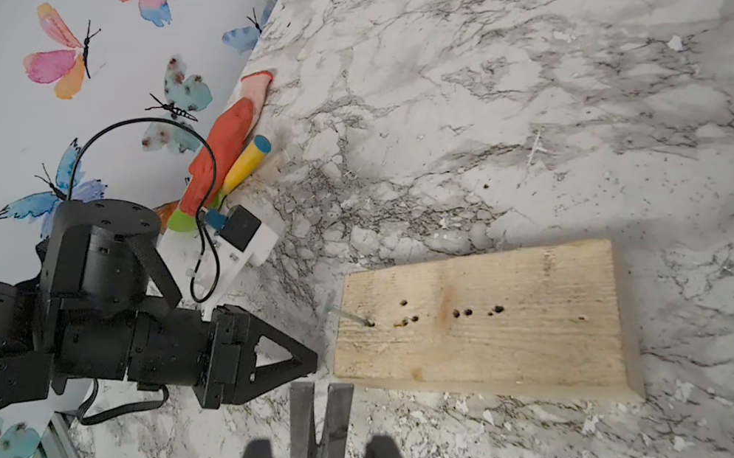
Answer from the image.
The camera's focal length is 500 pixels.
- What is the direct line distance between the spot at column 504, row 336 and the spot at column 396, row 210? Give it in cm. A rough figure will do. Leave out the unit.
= 17
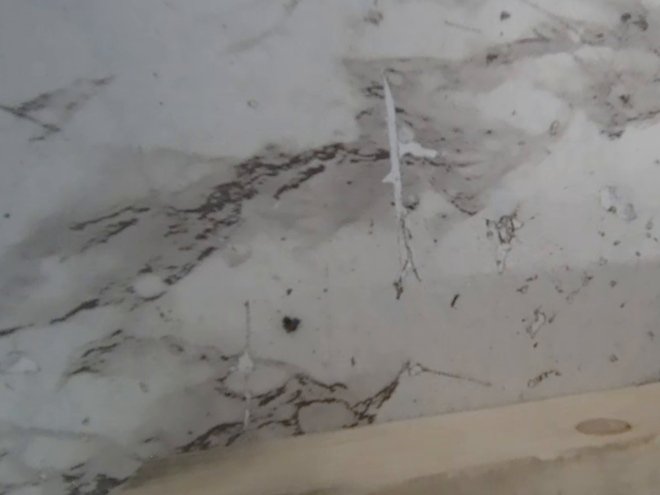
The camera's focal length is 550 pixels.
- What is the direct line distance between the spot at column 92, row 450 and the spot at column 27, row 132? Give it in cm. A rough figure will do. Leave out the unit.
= 6
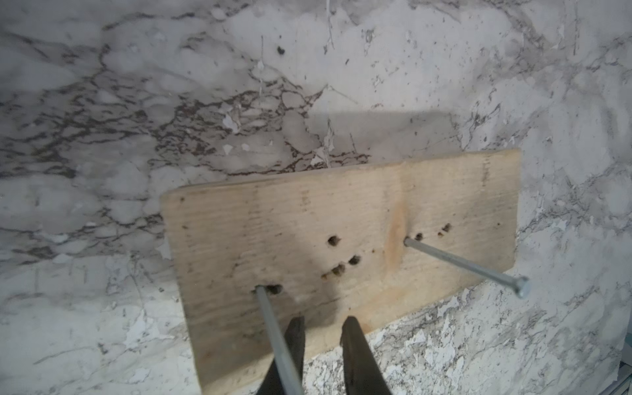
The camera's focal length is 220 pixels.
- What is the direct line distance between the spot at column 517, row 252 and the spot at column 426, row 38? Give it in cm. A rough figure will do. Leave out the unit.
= 22
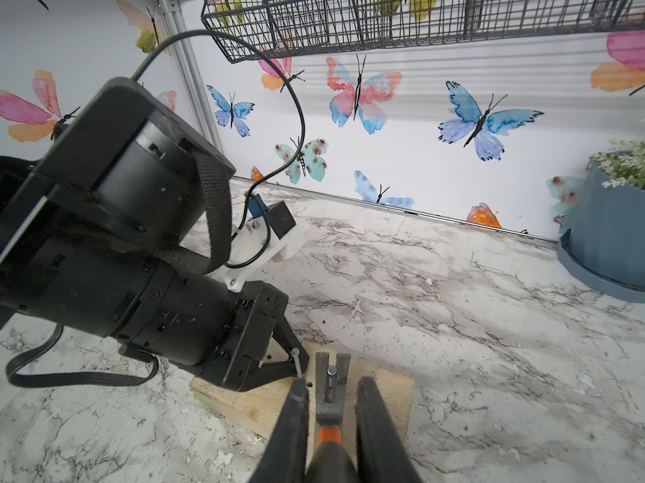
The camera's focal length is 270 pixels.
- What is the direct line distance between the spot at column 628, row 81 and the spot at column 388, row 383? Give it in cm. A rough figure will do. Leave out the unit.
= 44
